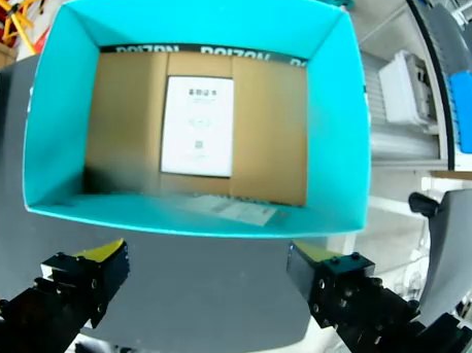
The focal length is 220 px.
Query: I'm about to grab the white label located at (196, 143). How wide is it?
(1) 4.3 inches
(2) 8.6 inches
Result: 1
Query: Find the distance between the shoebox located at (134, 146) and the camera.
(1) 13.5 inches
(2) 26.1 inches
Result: 1
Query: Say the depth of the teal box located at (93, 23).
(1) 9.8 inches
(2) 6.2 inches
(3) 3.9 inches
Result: 1
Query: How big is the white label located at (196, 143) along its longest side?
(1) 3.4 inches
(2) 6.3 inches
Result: 2
